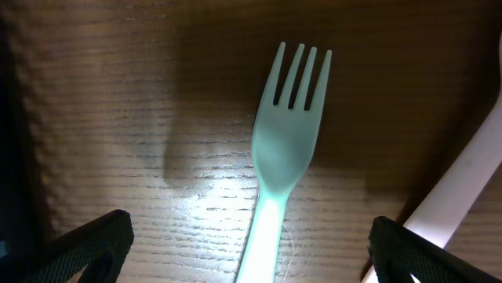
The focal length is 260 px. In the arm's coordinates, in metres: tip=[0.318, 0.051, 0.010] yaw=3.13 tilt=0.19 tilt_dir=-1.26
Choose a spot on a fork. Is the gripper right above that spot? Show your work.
Fork: pixel (286, 126)
Where the gripper would land: (251, 202)
Offset right in the image ≈ 0.015 m
Offset up in the image ≈ 0.037 m
Image right, in the arm's axes = (cos(yaw), sin(yaw)) = (cos(3.13), sin(3.13)) = (-1.000, 0.012)
Image up, in the arm's axes = (-sin(yaw), cos(yaw)) = (-0.012, -1.000)
Move = offset right · image right + offset up · image up = 0.015 · (-1.000, 0.012) + 0.037 · (-0.012, -1.000) = (-0.015, -0.037) m
Target = tip + move = (0.318, 0.051) + (-0.015, -0.037) = (0.303, 0.014) m
Distance to move = √((-0.015)² + (-0.037)²) = 0.040 m
Lined up (within 0.02 m)? 0.040 ≥ 0.02, so no
